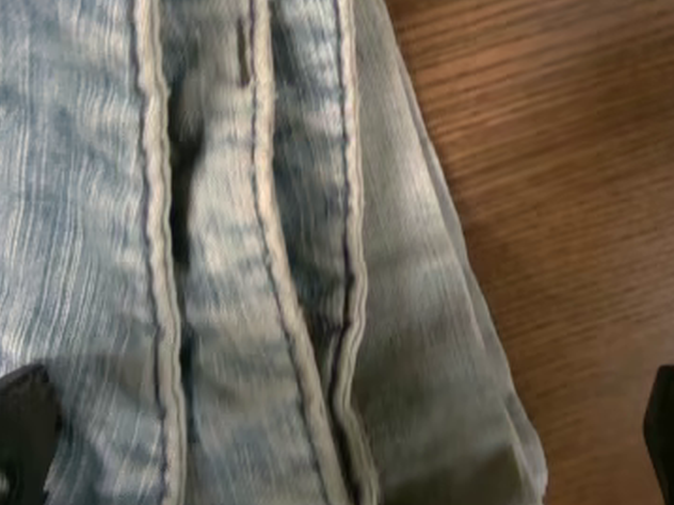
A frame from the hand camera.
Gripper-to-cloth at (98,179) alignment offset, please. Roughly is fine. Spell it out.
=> Left four centimetres, up three centimetres.
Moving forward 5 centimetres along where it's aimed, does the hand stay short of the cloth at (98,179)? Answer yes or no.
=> No.
